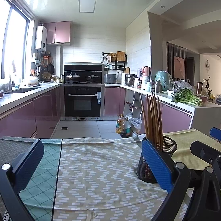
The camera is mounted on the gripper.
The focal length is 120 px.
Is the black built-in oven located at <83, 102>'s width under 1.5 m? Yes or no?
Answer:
Yes.
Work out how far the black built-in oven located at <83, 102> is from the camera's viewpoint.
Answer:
2.55 m.
